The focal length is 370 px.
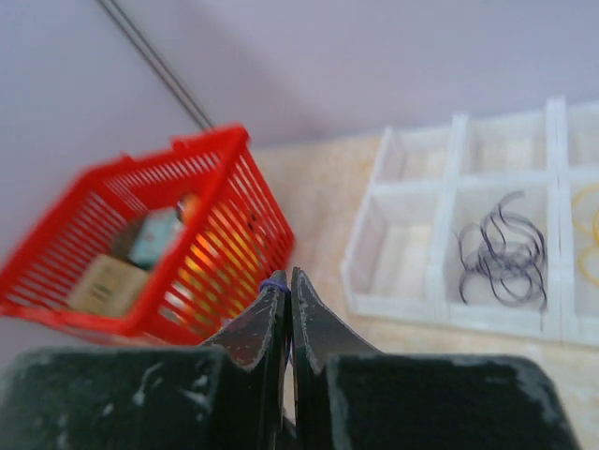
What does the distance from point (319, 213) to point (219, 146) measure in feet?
0.76

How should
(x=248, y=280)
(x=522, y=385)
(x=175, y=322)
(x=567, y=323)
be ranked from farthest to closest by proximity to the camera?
(x=248, y=280)
(x=175, y=322)
(x=567, y=323)
(x=522, y=385)

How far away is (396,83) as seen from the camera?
2.185 ft

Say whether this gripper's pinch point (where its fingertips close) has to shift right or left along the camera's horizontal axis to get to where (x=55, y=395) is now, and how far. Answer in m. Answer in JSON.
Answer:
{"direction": "left", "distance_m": 0.017}

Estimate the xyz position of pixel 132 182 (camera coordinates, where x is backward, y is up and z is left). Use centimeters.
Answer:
(-70.8, 8.9, 32.4)

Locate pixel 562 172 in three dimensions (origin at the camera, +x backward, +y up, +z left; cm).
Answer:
(-41.9, 6.5, -30.5)

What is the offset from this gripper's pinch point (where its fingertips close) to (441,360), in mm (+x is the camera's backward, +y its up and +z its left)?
(115, 8, -17)

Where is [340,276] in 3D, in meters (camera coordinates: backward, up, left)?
(-0.579, -0.075, -0.064)

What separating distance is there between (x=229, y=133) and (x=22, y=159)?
42.4 centimetres

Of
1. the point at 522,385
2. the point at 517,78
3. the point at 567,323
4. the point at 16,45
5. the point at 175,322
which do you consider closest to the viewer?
the point at 522,385

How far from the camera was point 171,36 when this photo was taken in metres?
0.78

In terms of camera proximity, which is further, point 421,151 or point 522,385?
point 421,151

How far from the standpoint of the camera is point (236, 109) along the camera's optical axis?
0.89m

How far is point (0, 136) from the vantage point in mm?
634

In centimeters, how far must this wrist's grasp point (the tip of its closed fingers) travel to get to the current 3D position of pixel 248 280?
39.7

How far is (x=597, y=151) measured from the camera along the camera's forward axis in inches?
19.64

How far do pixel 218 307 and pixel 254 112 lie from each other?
0.55m

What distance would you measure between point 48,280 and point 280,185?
19.14 inches

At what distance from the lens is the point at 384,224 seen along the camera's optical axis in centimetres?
57.5

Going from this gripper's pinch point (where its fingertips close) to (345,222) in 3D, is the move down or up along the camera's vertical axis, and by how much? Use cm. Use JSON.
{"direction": "up", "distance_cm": 3.0}

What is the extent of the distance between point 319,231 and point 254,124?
0.39 metres

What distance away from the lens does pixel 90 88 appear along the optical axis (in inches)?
29.34

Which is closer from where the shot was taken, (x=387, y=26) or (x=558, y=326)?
(x=558, y=326)

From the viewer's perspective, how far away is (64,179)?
2.348 ft

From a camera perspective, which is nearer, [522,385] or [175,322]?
[522,385]

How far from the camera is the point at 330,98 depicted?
0.75 m

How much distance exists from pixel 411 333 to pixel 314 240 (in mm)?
249
